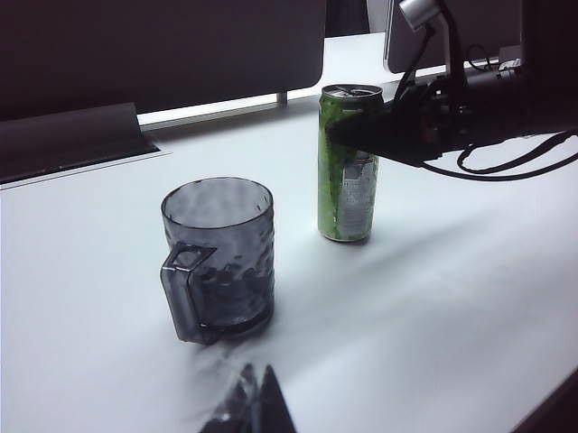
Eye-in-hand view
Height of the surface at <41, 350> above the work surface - 0.0 cm
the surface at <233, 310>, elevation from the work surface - 2.9 cm
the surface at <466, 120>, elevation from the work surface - 13.4 cm
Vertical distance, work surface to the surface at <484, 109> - 14.2 cm
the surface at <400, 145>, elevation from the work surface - 11.3 cm
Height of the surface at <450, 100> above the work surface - 14.7 cm
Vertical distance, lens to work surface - 22.8 cm
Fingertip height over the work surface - 14.7 cm
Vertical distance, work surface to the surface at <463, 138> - 12.0 cm
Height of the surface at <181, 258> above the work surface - 8.3 cm
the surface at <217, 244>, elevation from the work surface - 8.7 cm
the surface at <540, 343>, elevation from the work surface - 0.0 cm
